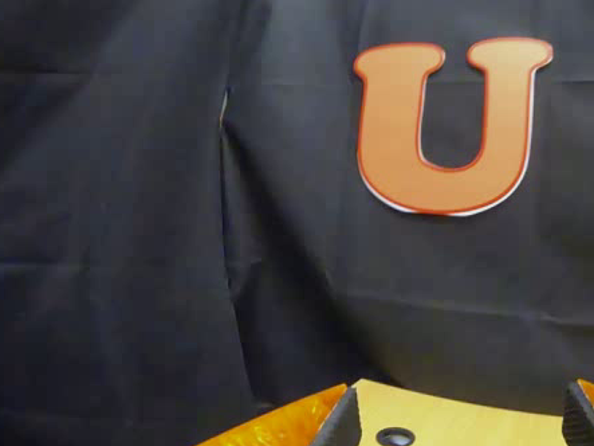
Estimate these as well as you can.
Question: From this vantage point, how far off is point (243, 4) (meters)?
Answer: 0.722m

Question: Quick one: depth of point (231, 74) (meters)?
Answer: 0.736m

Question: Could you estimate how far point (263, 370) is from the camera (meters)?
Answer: 0.772m

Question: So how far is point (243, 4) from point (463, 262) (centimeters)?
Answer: 65.9cm

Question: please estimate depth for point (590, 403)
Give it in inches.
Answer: 3.9in

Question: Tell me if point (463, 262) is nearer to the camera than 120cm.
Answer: yes

